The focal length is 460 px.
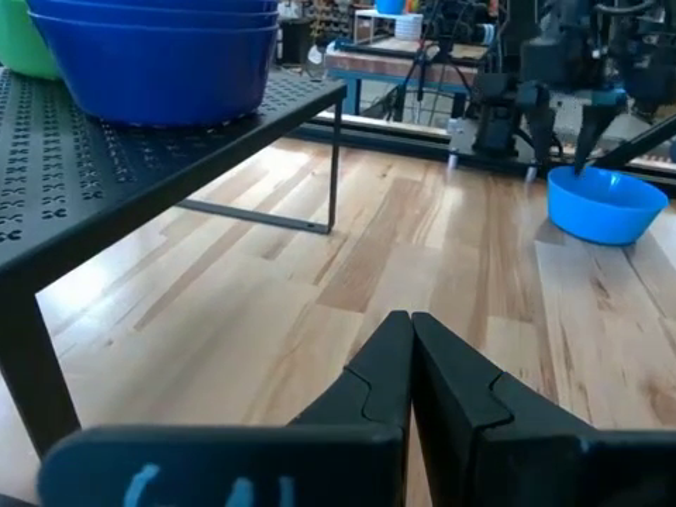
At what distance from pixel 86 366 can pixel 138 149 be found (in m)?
0.15

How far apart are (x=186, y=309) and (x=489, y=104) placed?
474 millimetres

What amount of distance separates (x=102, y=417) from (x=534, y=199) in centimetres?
50.0

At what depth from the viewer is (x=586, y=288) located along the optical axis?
0.38 m

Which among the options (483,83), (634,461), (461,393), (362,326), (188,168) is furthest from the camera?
(483,83)

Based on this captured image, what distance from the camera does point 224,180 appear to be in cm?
55.0

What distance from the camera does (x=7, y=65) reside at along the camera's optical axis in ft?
1.04

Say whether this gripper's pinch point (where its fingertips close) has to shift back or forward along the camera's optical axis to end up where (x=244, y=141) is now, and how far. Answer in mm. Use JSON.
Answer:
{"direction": "forward", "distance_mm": 130}

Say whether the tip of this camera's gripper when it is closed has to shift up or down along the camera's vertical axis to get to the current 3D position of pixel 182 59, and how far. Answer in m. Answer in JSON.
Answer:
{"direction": "up", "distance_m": 0.108}

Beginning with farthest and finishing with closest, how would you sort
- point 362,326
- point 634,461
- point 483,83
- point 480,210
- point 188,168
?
point 483,83, point 480,210, point 362,326, point 188,168, point 634,461

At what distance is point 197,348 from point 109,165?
147 millimetres

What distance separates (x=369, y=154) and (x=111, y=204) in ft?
1.78

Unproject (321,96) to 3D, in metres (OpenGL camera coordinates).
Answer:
(-0.011, 0.114, -0.334)

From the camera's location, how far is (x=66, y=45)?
212mm

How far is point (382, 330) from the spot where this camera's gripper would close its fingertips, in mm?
19

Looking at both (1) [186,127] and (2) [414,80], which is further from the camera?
(2) [414,80]

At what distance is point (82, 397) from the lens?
0.27 m

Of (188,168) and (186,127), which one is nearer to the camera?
(188,168)

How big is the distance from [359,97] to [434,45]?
35.5 centimetres

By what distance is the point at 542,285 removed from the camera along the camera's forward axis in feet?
1.25

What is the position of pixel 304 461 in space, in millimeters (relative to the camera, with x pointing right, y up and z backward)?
(-2, -16, -35)

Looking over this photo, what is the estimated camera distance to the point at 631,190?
0.49 meters

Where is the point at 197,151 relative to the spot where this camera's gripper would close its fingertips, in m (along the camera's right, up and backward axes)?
(-0.083, 0.067, -0.106)

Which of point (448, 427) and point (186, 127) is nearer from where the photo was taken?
point (448, 427)

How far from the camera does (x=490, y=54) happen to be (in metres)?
0.57

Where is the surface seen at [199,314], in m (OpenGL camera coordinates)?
(-0.098, -0.044, -0.333)

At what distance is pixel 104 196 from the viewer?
6.57 inches
